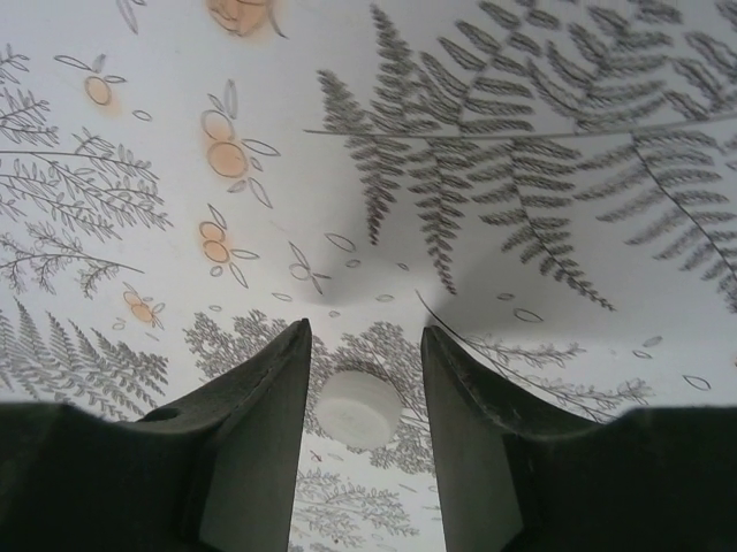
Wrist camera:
- the small white bottle cap at (359, 408) to the spot at pixel (358, 165) dist: 9 cm
- the spot at pixel (161, 420) to the spot at pixel (412, 516) dist: 20 cm
- the spot at pixel (658, 345) to the spot at pixel (693, 251) dist: 3 cm
- the spot at pixel (665, 300) to the spot at pixel (583, 229) dist: 3 cm
- viewer distance to the small white bottle cap at (359, 408): 17 cm
